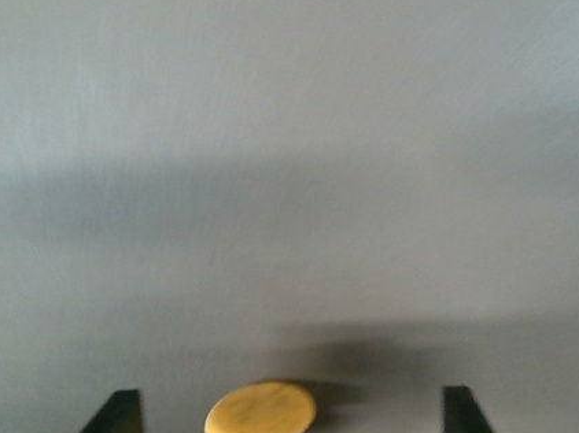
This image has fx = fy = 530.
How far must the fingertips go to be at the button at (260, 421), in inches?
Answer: 1.1 inches
